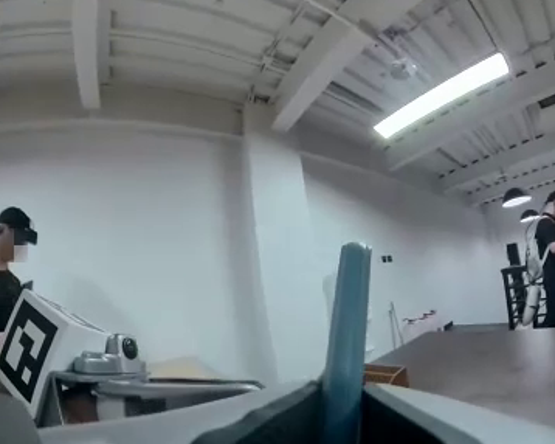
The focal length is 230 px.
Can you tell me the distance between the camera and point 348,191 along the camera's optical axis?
9.169ft

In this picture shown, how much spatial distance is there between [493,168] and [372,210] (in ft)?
8.66

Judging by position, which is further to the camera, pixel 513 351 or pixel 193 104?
pixel 193 104

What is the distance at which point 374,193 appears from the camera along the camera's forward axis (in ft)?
9.84

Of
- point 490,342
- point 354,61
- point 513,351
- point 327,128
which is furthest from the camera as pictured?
point 327,128

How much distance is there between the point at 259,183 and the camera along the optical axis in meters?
2.05

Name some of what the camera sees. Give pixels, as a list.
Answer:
- knife (343, 343)

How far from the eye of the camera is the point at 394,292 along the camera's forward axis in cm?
262.5

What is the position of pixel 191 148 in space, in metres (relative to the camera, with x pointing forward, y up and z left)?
(2.146, 0.663, 0.774)

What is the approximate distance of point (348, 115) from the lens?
8.497 feet

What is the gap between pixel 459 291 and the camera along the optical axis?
3302mm

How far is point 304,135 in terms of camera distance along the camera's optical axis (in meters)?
2.66

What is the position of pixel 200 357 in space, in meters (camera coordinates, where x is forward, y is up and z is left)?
(1.600, -0.986, 0.627)

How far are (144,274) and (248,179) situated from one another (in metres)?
1.10

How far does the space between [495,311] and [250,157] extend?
6.25 metres

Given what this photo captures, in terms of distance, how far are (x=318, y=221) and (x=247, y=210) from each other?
802 mm

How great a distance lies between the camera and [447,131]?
2368 millimetres

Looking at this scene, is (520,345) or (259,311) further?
(259,311)
